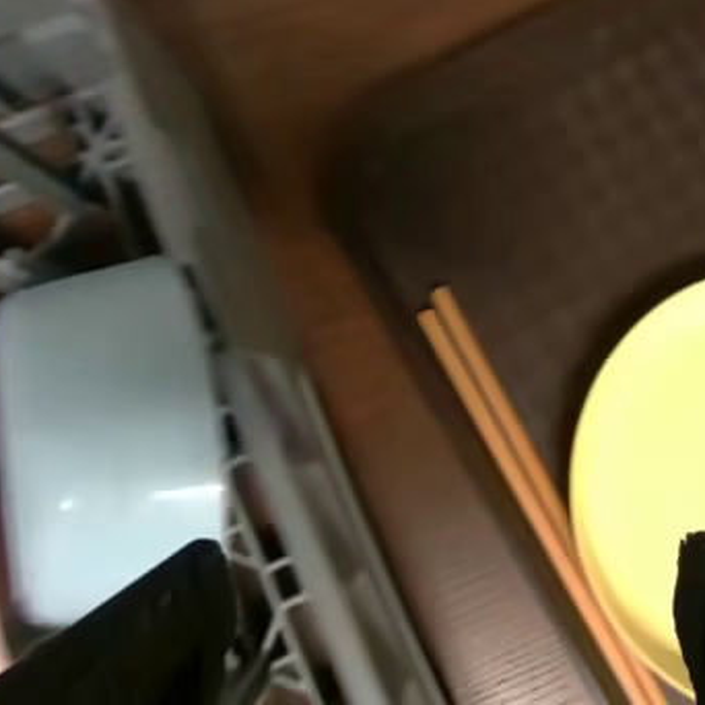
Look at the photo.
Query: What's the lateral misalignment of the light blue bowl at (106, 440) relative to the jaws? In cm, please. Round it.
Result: Probably 8 centimetres left.
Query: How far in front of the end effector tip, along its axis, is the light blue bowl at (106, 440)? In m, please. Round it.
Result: About 0.07 metres.
